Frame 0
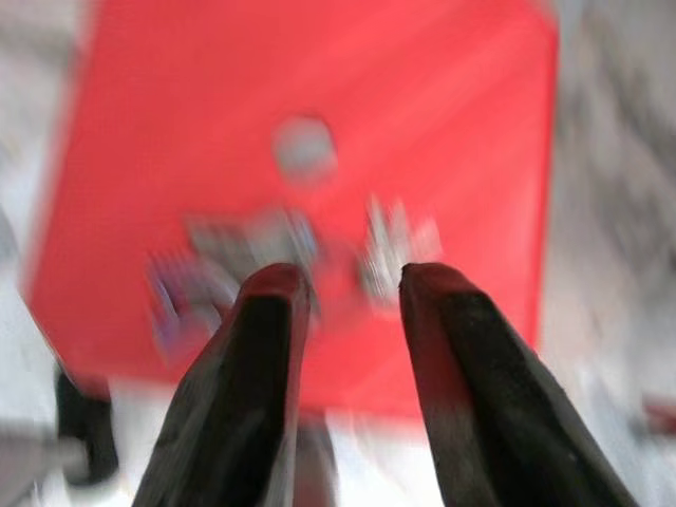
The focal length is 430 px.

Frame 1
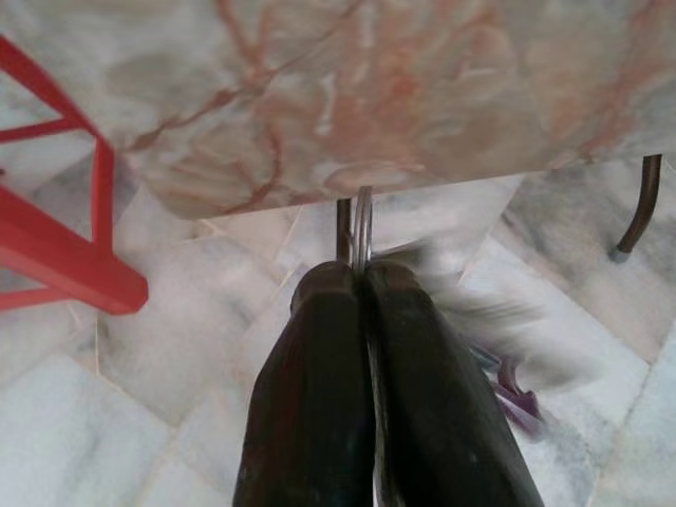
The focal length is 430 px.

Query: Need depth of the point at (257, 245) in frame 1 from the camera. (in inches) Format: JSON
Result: {"answer_in": 30.5}
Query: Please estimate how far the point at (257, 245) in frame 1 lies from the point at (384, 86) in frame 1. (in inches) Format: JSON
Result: {"answer_in": 18.8}
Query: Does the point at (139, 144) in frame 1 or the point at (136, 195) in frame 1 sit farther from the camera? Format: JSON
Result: {"answer": "point at (136, 195) in frame 1"}
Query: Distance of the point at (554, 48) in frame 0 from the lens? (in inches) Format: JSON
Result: {"answer_in": 8.4}
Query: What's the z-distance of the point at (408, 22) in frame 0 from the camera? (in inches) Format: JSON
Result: {"answer_in": 8.3}
